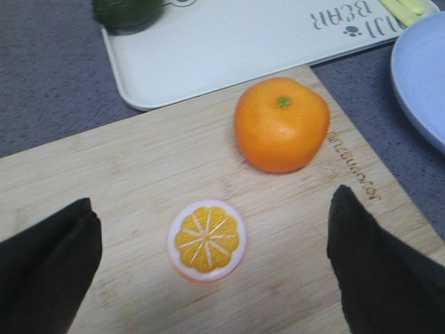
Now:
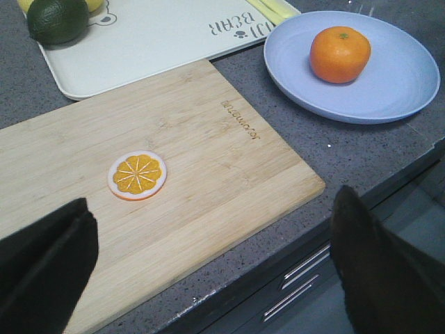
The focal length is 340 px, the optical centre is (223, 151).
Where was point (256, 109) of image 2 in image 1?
[372, 147]
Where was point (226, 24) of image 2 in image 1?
[333, 15]
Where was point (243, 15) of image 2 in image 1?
[357, 4]
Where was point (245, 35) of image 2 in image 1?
[358, 32]
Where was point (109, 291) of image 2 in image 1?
out of view
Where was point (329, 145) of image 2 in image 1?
out of view
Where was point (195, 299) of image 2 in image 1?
out of view
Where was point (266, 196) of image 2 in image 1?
hidden
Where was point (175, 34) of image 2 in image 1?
[266, 25]
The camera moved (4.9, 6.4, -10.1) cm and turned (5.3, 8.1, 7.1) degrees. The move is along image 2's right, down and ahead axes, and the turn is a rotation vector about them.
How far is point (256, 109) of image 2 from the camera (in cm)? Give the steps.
In image 1: (372, 147)
Lens distortion: small
Without the rotation = (372, 147) rotated by (-5.3, -8.1, -7.1) degrees = (318, 163)
Disparity in x = 318 − 256 = 62 px
Pixels from centre = 318 − 223 = 95 px
Depth = (focal length × move right − pixels from centre × move ahead) ÷ disparity = (340 × 4.9 − 95 × (-10.1)) ÷ 62 = (1666 − (-959.5)) ÷ 62 = 2625.5 ÷ 62 = 42.3 cm
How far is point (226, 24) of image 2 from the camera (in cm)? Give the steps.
In image 1: (333, 15)
Lens distortion: small
Without the rotation = (333, 15) rotated by (-5.3, -8.1, -7.1) degrees = (265, 45)
Disparity in x = 265 − 226 = 39 px
Pixels from centre = 265 − 223 = 42 px
Depth = (focal length × move right − pixels from centre × move ahead) ÷ disparity = (340 × 4.9 − 42 × (-10.1)) ÷ 39 = (1666 − (-424.2)) ÷ 39 = 2090.2 ÷ 39 = 53.6 cm
